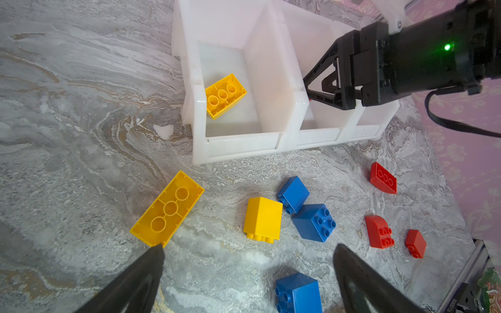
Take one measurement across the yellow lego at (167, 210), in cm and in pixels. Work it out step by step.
Actual size ≈ 3.2 cm
Edge pixels: (154, 200), (182, 222)
Size in pixels = √((182 − 154)² + (222 − 200)²) = 36 px
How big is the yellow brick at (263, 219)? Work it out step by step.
Actual size ≈ 4.2 cm
Edge pixels: (245, 216), (280, 222)
Size in pixels = √((280 − 245)² + (222 − 216)²) = 36 px
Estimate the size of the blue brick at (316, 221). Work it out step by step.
Actual size ≈ 4.8 cm
Edge pixels: (298, 232), (329, 214)
Size in pixels = √((329 − 298)² + (232 − 214)²) = 36 px
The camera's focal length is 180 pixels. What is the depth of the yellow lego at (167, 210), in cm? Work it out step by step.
Distance = focal length × actual size ÷ size in pixels = 180 × 3.2 ÷ 36 = 16.0 cm
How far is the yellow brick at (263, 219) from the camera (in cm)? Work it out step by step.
Distance = focal length × actual size ÷ size in pixels = 180 × 4.2 ÷ 36 = 21.0 cm
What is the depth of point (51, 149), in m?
0.157
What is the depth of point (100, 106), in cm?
18.2
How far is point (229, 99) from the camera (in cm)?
23.4
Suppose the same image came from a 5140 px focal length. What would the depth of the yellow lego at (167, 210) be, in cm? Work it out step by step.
Distance = focal length × actual size ÷ size in pixels = 5140 × 3.2 ÷ 36 = 456.9 cm
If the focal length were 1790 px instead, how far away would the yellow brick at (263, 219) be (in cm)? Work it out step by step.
Distance = focal length × actual size ÷ size in pixels = 1790 × 4.2 ÷ 36 = 208.8 cm
